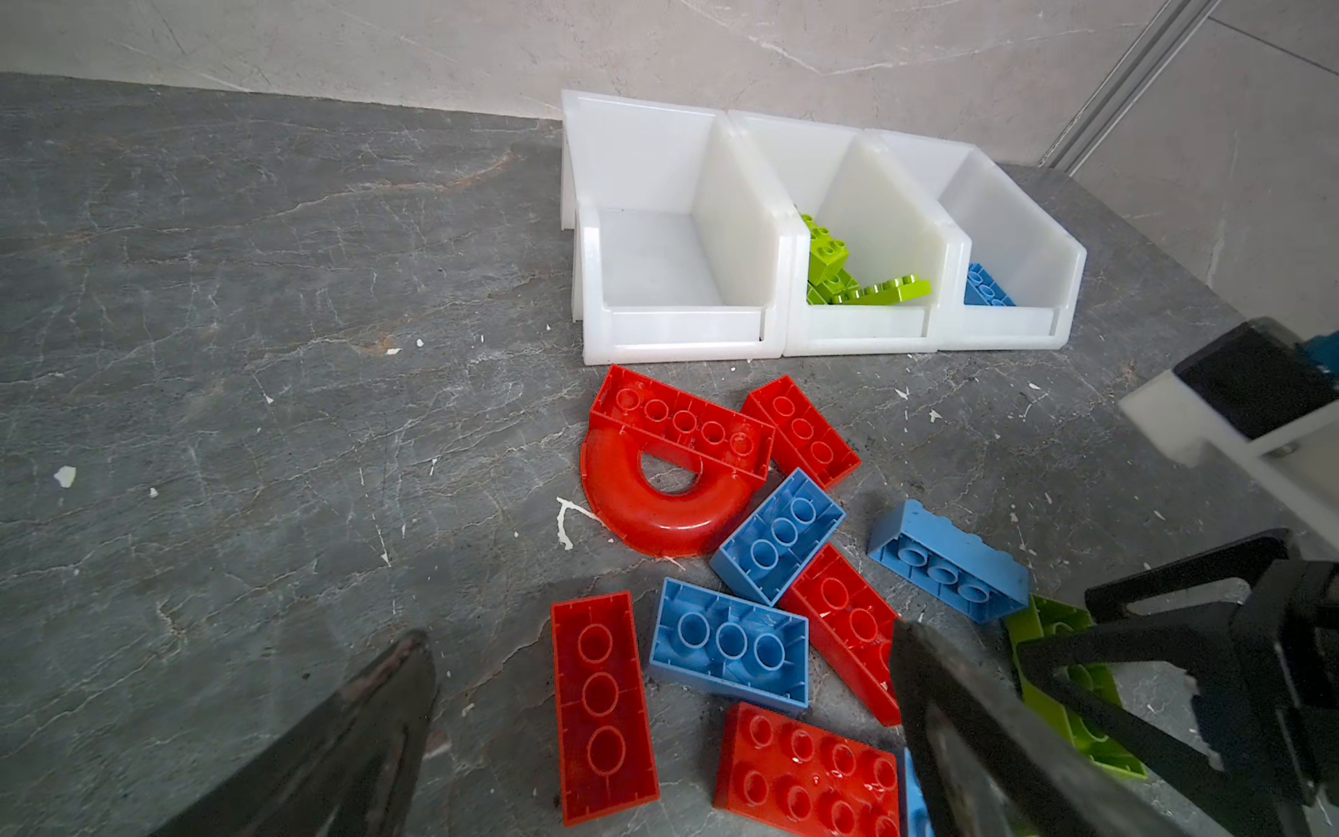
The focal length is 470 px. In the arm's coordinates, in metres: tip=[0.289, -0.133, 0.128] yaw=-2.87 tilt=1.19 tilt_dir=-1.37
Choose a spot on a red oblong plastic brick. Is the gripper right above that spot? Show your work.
Red oblong plastic brick: pixel (607, 759)
Where the gripper would land: (615, 741)
Offset right in the image ≈ -0.002 m
Offset up in the image ≈ -0.005 m
Image right, in the arm's axes = (cos(yaw), sin(yaw)) = (cos(-2.87), sin(-2.87)) = (-0.963, -0.268)
Image up, in the arm's axes = (-sin(yaw), cos(yaw)) = (0.268, -0.963)
Move = offset right × image right + offset up × image up = -0.002 × (-0.963, -0.268) + (-0.005) × (0.268, -0.963) = (0.001, 0.005) m
Goal = tip + move = (0.289, -0.133) + (0.001, 0.005) = (0.290, -0.128) m
Distance to move = √(0.001² + 0.005²) = 0.005 m
Lined up (within 0.02 m)? 0.005 < 0.02, so yes
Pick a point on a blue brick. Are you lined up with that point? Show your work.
Blue brick: pixel (727, 646)
Where the gripper would land: (615, 741)
Offset right in the image ≈ 0.046 m
Offset up in the image ≈ 0.033 m
Image right, in the arm's axes = (cos(yaw), sin(yaw)) = (cos(-2.87), sin(-2.87)) = (-0.963, -0.268)
Image up, in the arm's axes = (-sin(yaw), cos(yaw)) = (0.268, -0.963)
Move = offset right × image right + offset up × image up = 0.046 × (-0.963, -0.268) + 0.033 × (0.268, -0.963) = (-0.035, -0.044) m
Goal = tip + move = (0.289, -0.133) + (-0.035, -0.044) = (0.254, -0.177) m
Distance to move = √((-0.035)² + (-0.044)²) = 0.056 m
Lined up (within 0.02 m)? 0.056 ≥ 0.02, so no
